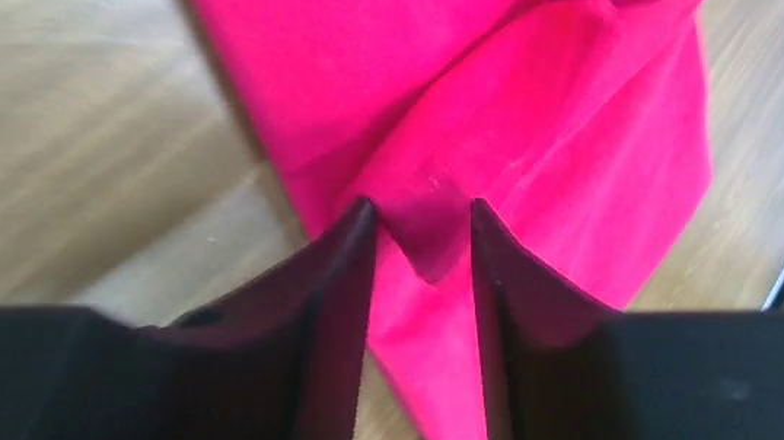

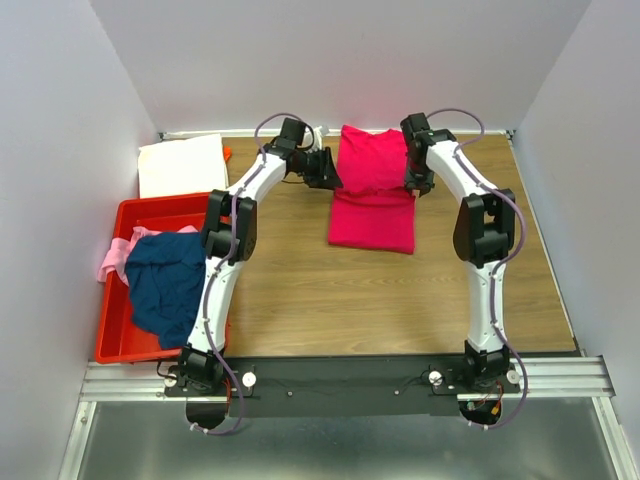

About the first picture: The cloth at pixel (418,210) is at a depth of 16.2 cm.
